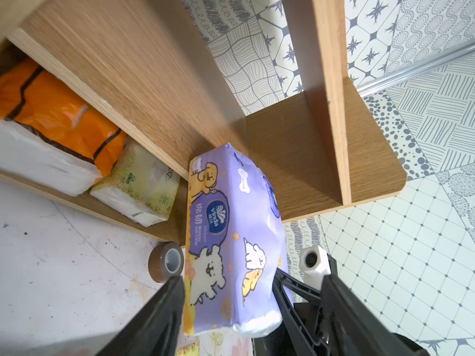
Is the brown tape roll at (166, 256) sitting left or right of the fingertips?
left
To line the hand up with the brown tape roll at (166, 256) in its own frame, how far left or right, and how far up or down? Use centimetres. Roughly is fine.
14 left, 18 down
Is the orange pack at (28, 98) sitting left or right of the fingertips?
left
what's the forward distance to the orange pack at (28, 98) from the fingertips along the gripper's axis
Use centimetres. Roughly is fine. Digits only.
11
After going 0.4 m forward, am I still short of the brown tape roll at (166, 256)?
No
